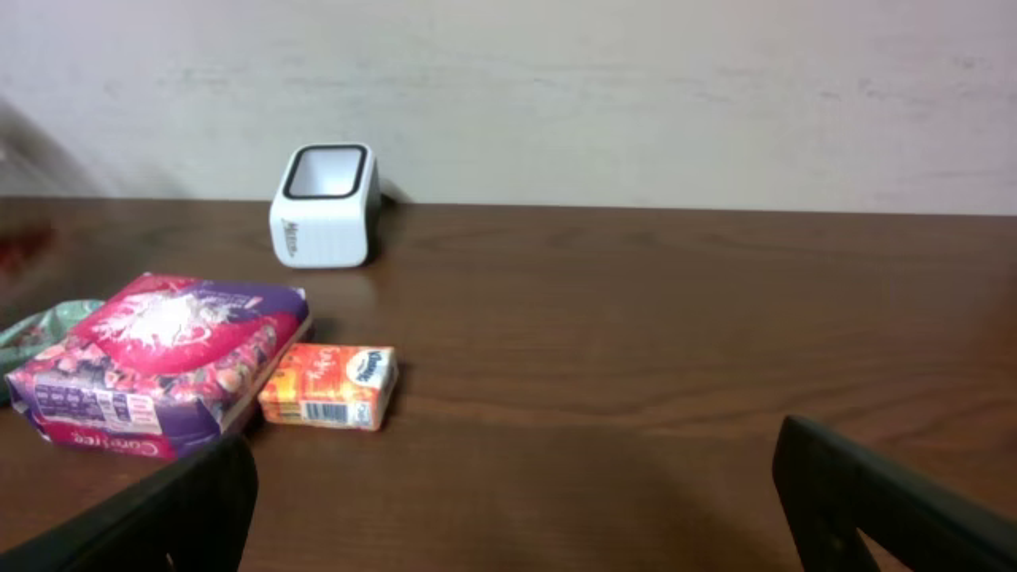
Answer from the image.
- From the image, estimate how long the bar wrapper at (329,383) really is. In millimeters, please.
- Around 75 mm
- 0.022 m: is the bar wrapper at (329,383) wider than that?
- Yes
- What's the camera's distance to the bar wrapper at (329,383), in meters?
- Around 0.31 m
